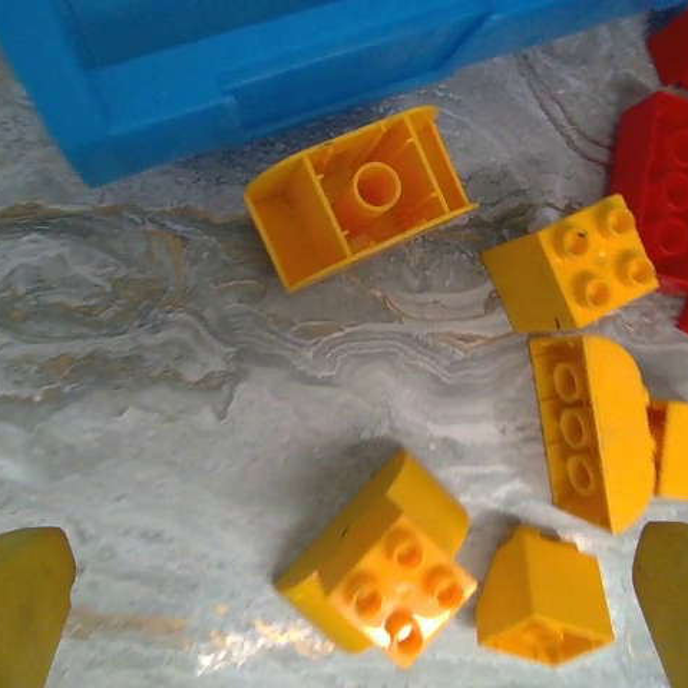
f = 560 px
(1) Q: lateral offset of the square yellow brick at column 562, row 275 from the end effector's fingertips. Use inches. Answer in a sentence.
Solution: The left-right offset of the square yellow brick at column 562, row 275 with respect to the end effector is 2.5 in to the right.
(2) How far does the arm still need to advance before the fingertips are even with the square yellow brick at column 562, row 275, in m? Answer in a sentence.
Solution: The approach-axis offset between the TCP and the square yellow brick at column 562, row 275 is 0.091 m.
